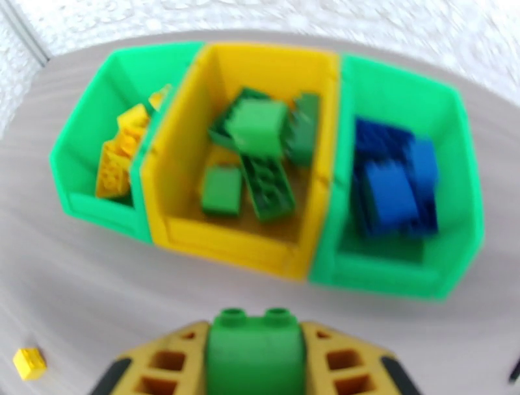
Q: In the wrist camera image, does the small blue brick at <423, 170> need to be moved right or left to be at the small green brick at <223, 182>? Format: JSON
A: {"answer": "left"}
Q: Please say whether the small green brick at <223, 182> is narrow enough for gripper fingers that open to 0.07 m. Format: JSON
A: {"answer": true}
